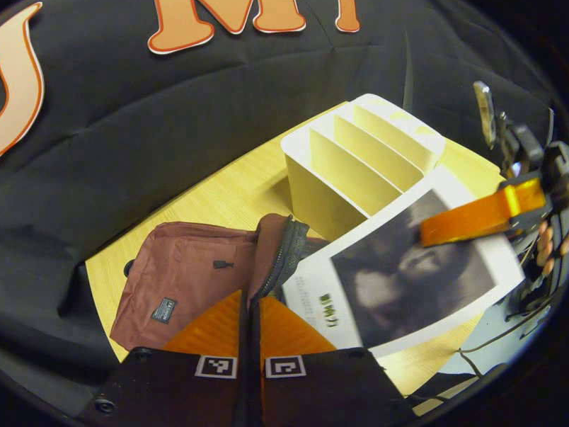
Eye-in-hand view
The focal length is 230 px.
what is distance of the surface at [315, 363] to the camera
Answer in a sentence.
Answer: The estimated depth of the surface at [315, 363] from the camera is 7.1 centimetres.
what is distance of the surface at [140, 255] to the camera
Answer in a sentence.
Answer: The estimated depth of the surface at [140, 255] from the camera is 34.1 centimetres.
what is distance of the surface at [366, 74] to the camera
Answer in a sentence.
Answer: The estimated depth of the surface at [366, 74] from the camera is 69.9 centimetres.
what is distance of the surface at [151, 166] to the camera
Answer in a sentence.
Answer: The estimated depth of the surface at [151, 166] from the camera is 39.6 centimetres.
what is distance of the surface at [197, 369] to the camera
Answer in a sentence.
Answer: The estimated depth of the surface at [197, 369] from the camera is 6.2 centimetres.
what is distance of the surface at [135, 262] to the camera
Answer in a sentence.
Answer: The estimated depth of the surface at [135, 262] from the camera is 33.3 centimetres.
